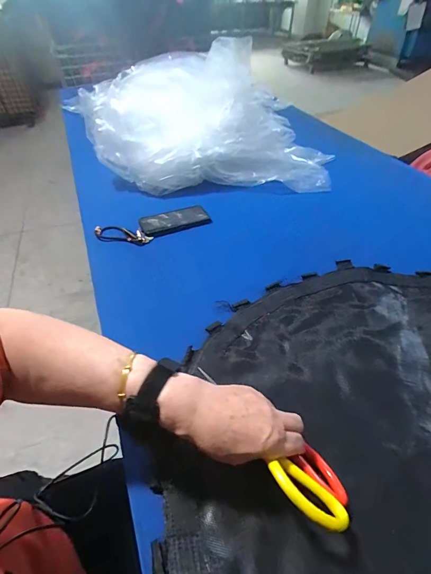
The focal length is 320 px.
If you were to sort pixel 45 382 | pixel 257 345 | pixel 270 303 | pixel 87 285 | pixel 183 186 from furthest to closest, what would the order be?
1. pixel 87 285
2. pixel 183 186
3. pixel 270 303
4. pixel 257 345
5. pixel 45 382

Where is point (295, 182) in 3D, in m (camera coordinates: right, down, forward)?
(0.226, -0.295, 0.890)

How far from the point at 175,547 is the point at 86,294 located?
1.52 metres

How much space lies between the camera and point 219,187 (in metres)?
0.88

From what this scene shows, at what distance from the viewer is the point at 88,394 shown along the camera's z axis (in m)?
0.31

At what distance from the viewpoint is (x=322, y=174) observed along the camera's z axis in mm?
933

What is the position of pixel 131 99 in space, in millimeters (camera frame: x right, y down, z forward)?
(-238, -529, 888)

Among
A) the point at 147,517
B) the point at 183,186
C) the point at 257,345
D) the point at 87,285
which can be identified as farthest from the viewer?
the point at 87,285

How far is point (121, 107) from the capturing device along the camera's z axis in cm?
89.4

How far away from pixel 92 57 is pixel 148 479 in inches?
97.49

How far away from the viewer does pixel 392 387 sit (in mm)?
475

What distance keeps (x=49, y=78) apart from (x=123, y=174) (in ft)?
6.38

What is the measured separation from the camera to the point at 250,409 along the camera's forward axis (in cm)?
32.7

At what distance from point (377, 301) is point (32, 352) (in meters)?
0.54

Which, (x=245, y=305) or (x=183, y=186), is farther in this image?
(x=183, y=186)

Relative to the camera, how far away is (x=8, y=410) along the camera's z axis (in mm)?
1135

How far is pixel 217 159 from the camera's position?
0.85 meters

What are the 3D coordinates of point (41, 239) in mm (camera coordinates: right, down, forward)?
(-1128, -311, 2045)

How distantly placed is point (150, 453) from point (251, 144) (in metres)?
0.83

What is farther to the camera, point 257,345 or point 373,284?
point 373,284

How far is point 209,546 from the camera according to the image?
0.33 metres

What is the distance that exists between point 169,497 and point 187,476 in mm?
28
